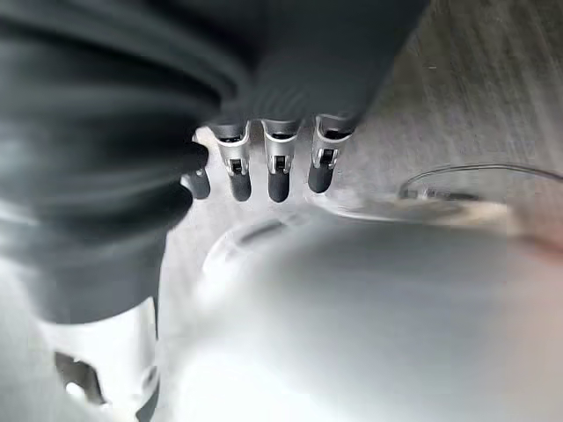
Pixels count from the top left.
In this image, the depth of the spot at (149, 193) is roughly 55 millimeters.
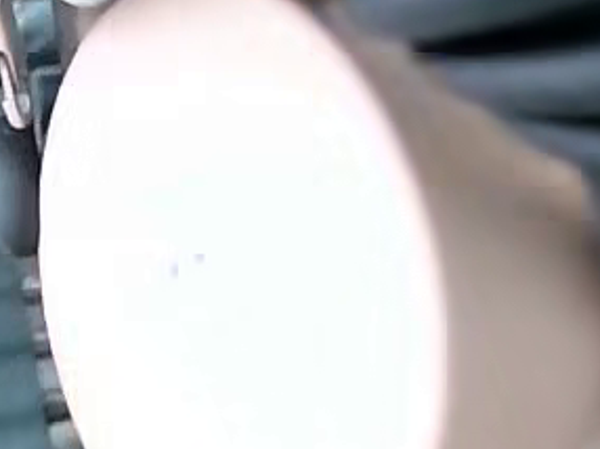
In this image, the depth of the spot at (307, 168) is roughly 84 millimeters.
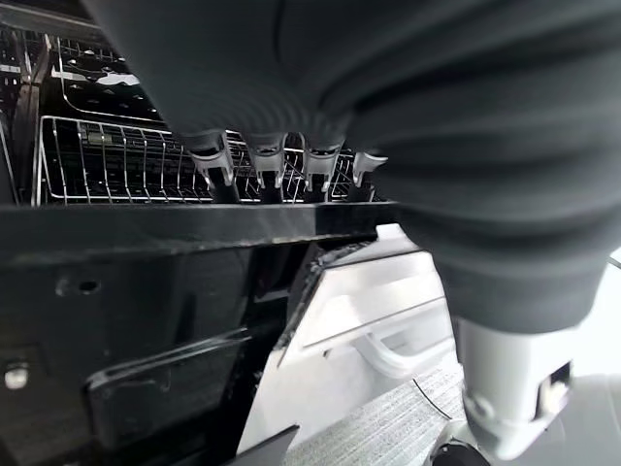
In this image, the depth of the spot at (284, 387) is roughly 117 millimeters.
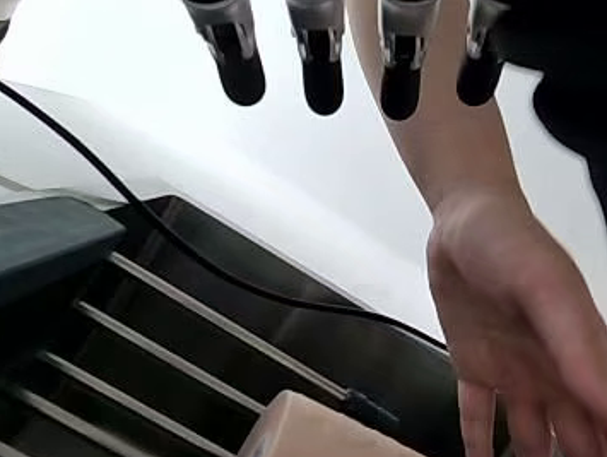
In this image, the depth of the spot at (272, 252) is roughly 449 millimeters.
